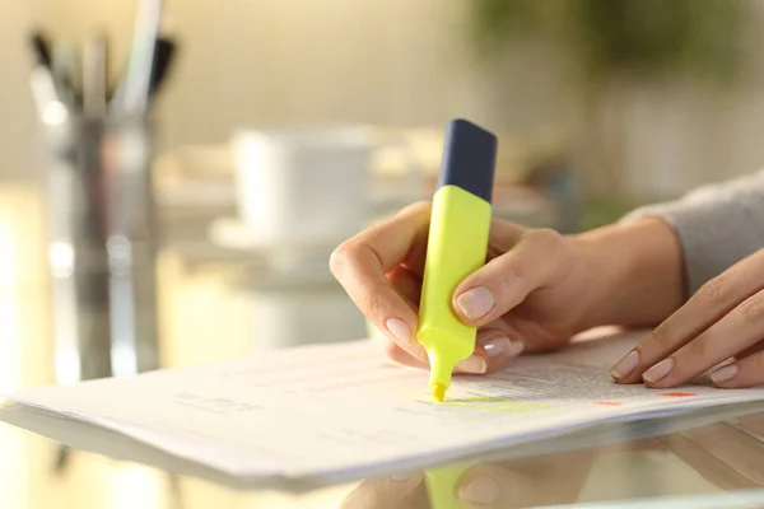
**The navy blue highlighter cap at 469,159 is how far from the camera, in m?**
0.765 meters

**Estimate the camera's range to the white cup at 307,183. Report lengths in m.**
1.215 meters

**In this photo, does the yellow highlighter pen at 455,247 lie less than 1 meter from the point the shot was taken from?**
yep

**Tell me how far into the scene the spot at 461,135 sits, measured from the camera. Report lengths in m.**
0.766 meters

**What distance separates the spot at 369,243 from the camera, in m?**
0.801 meters

**Estimate depth: the spot at 518,434. Report lengths in m.**
0.696 meters

**Guess how far the spot at 473,299 is from the lens. Report lengths in m.**
0.741 meters

**So how far is the white cup at 307,183 from the yellow highlighter pen at 455,247, in m?**
0.469 meters

